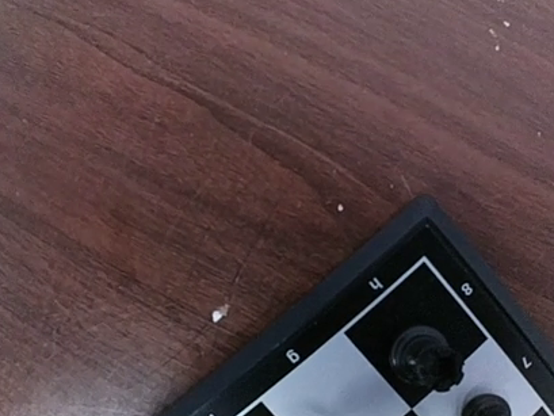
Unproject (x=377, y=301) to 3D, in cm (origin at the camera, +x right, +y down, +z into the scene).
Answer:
(2.9, 2.7, 12.8)

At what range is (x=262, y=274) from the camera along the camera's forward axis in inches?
5.80

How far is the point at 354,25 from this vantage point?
0.158 metres

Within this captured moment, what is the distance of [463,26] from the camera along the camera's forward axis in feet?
0.512

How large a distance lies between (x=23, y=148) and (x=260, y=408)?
0.129m

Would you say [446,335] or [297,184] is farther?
[297,184]

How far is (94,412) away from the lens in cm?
14.4

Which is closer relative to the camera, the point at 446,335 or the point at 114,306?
the point at 446,335

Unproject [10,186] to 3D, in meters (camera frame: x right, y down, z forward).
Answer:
(-0.104, -0.009, 0.159)

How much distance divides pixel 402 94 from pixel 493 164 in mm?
40

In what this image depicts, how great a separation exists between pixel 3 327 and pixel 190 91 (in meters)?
0.113

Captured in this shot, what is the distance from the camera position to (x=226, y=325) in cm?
14.6

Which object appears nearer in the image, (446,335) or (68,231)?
(446,335)

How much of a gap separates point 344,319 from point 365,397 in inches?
0.96

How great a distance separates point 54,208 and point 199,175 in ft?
0.186

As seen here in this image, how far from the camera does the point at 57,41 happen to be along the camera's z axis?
16.6cm

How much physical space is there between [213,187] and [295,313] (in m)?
0.051

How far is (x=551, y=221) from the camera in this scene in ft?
0.469

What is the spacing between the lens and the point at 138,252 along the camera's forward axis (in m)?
0.151

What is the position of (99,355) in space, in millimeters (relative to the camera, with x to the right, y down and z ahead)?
(-63, 50, 147)

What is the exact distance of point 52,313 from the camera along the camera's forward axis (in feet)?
0.493
